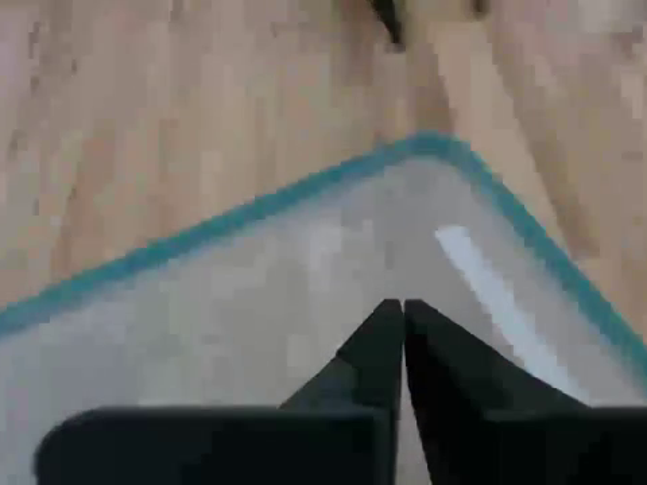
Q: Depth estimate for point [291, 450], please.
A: Its depth is about 3.5 centimeters.
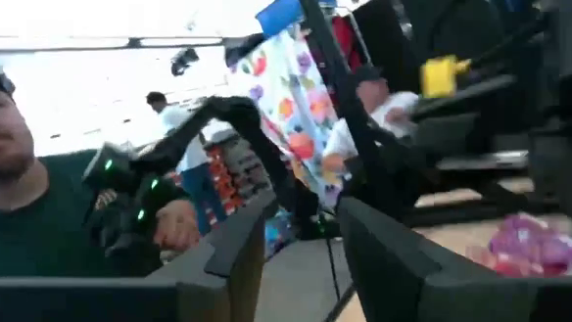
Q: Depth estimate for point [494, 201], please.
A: Its depth is about 56.8 centimeters.
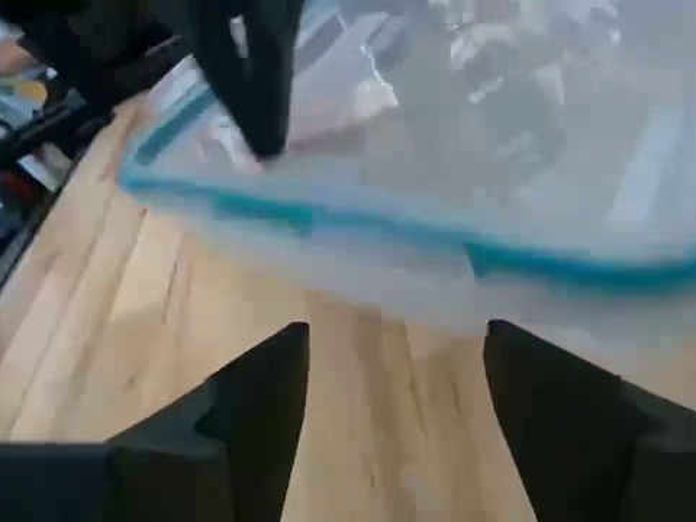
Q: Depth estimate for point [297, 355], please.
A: Its depth is about 8.9 centimeters.
